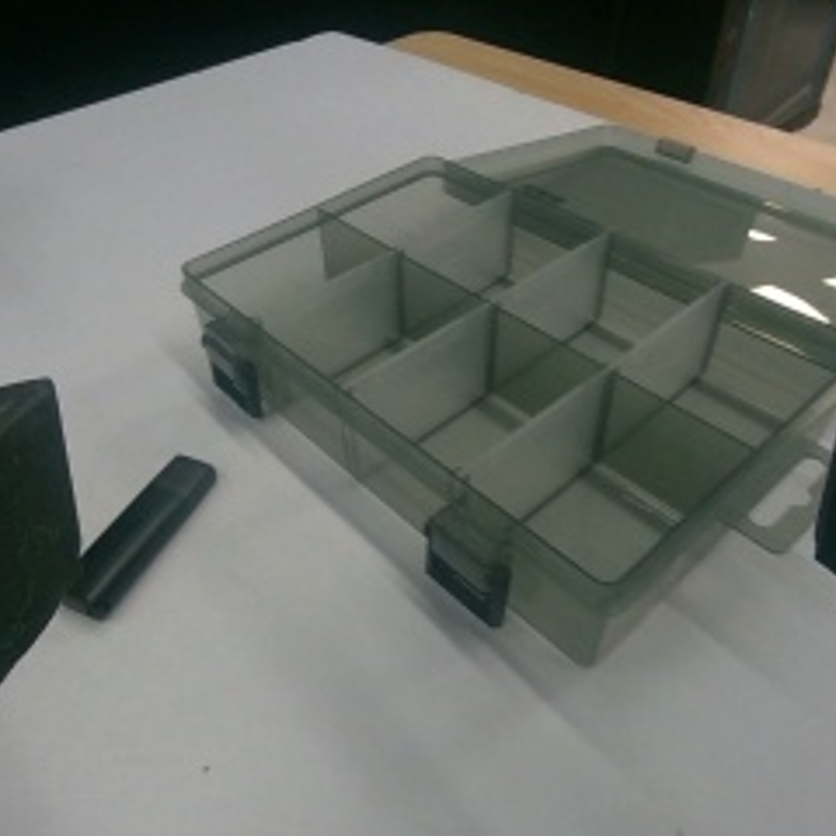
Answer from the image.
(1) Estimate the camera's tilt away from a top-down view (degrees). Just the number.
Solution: 47
